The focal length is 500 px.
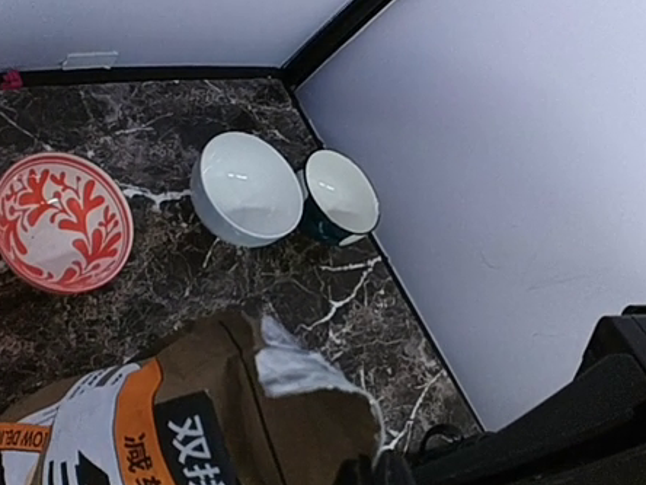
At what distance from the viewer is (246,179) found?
51.1 cm

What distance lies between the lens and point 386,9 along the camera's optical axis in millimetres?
657

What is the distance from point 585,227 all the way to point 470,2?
12.98 inches

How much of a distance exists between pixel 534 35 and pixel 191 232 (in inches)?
18.38

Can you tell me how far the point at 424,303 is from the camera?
73.4cm

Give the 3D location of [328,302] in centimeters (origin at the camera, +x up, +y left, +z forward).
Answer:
(-6.8, -0.6, 56.7)

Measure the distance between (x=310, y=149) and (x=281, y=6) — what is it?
197 millimetres

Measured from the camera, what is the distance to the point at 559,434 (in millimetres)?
102

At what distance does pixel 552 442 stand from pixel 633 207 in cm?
53.8

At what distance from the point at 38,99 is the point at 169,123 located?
0.151 meters

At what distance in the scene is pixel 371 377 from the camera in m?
0.557

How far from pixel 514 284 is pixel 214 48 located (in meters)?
0.510

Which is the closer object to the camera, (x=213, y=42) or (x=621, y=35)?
(x=621, y=35)

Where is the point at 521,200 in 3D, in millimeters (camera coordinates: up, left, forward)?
(53, -256, 609)

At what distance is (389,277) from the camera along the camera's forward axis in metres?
0.663

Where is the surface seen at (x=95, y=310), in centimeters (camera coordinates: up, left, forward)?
(-5.8, 18.8, 38.1)

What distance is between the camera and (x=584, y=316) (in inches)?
23.26

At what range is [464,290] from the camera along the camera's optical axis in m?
0.688

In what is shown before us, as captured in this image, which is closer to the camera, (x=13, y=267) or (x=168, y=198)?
(x=13, y=267)

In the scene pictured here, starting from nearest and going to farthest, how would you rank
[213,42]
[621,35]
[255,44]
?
1. [621,35]
2. [213,42]
3. [255,44]

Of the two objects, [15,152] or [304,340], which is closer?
[15,152]

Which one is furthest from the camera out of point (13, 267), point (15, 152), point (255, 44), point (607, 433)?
point (255, 44)

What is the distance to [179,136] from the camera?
1.728ft
